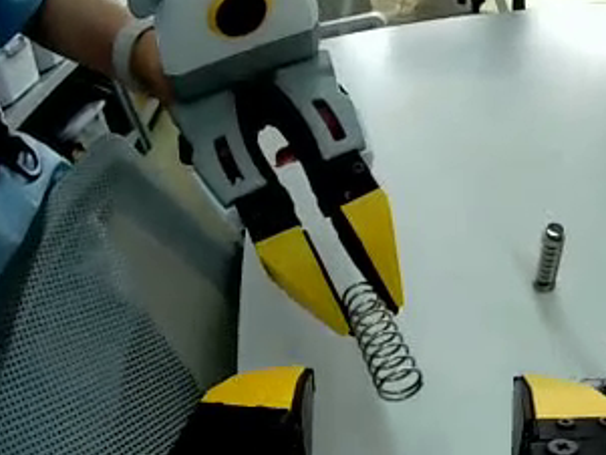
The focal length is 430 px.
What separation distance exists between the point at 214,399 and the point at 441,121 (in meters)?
0.42

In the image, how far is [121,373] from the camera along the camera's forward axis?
266 mm

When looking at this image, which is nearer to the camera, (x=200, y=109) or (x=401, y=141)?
(x=200, y=109)

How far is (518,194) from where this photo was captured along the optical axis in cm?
33.9

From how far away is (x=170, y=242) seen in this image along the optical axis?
35.1cm

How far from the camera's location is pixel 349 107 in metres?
0.19

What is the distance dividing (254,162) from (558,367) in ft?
0.72

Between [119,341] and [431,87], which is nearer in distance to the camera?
[119,341]

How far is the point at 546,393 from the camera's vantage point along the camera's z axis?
87mm

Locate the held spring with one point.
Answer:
[387, 343]

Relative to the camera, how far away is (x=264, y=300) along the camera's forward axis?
332mm

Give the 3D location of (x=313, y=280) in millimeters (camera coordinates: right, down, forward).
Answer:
(4, 21, 165)

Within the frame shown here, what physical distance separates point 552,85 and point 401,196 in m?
0.28

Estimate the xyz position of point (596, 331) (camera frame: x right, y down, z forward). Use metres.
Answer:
(0.189, 0.077, 0.230)

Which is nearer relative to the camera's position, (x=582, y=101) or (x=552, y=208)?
(x=552, y=208)

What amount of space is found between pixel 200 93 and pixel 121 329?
0.19 metres

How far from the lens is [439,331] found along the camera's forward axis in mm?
273

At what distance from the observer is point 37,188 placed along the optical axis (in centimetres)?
24.7
